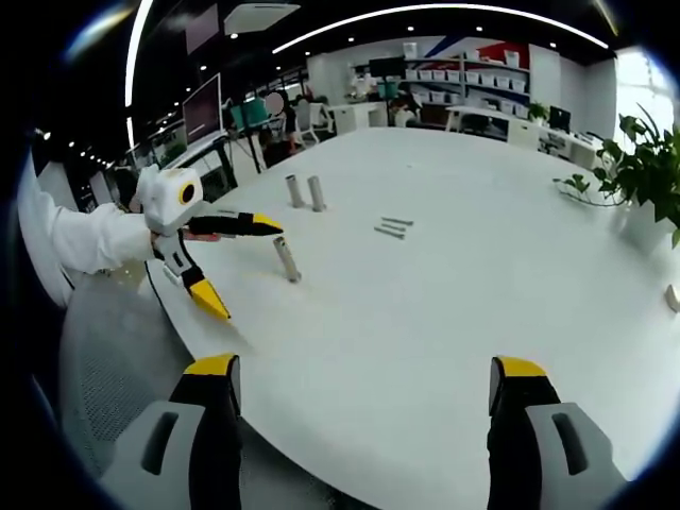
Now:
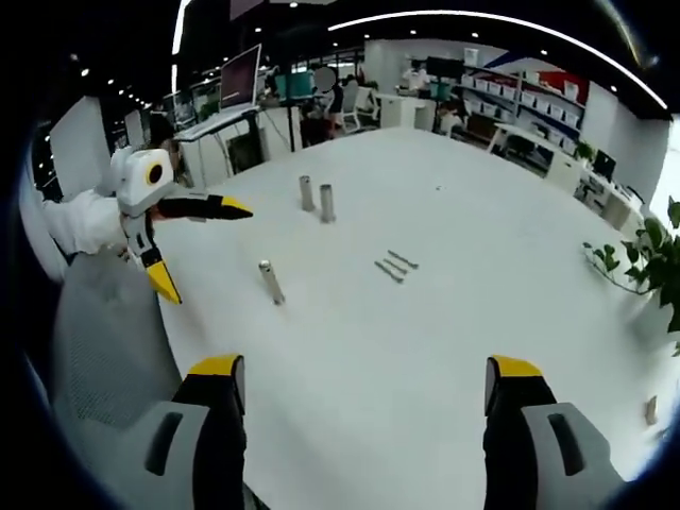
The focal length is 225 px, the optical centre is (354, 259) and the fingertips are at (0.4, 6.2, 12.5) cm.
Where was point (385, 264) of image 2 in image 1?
[383, 228]
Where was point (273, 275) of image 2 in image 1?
[288, 252]
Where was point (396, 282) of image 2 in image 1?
[398, 238]
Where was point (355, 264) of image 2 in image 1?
[356, 234]
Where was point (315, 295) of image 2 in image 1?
[328, 266]
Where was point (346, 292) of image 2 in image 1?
[356, 256]
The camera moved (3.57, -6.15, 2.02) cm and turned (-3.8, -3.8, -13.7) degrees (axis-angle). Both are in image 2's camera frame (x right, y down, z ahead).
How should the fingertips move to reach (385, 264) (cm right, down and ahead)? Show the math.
In image 1: (383, 228)
Lens distortion: small
Corrected for the turn = (383, 228) rotated by (3.8, 3.8, 13.7) degrees = (407, 222)
Disparity in y = 222 - 264 = -42 px
Pixels from centre = 222 - 259 = -37 px
Depth = (focal length · move down - pixels from centre · move ahead) / disparity = (225 · (-6.15) - (-37) · 2.02) / (-42) = (-1383.75 - (-74.74)) / (-42) = -1309.01 / (-42) = 31.2 cm
Right of the camera = (x - centre x) · depth / focal length = (385 - 354) · 31.2 / 225 = 4.3 cm
Down from the camera = (y - centre y) · depth / focal length = (264 - 259) · 31.2 / 225 = 0.7 cm
Offset = (right, down, depth) - fingertips = (4.3, 0.7, 31.2) - (0.4, 6.2, 12.5) = (3.9, -5.5, 18.7) cm
Between the fingers? no
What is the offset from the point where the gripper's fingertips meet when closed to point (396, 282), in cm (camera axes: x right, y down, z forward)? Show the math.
In image 1: (398, 238)
Lens distortion: small
Corrected for the turn = (398, 238) rotated by (3.8, 3.8, 13.7) degrees = (420, 236)
Disparity in y = 236 - 282 = -46 px
Pixels from centre = 236 - 259 = -23 px
Depth = (focal length · move down - pixels from centre · move ahead) / disparity = (225 · (-6.15) - (-23) · 2.02) / (-46) = (-1383.75 - (-46.46)) / (-46) = -1337.29 / (-46) = 29.1 cm
Right of the camera = (x - centre x) · depth / focal length = (396 - 354) · 29.1 / 225 = 5.4 cm
Down from the camera = (y - centre y) · depth / focal length = (282 - 259) · 29.1 / 225 = 3.0 cm
Offset = (right, down, depth) - fingertips = (5.4, 3.0, 29.1) - (0.4, 6.2, 12.5) = (5.0, -3.2, 16.6) cm
Between the fingers? no
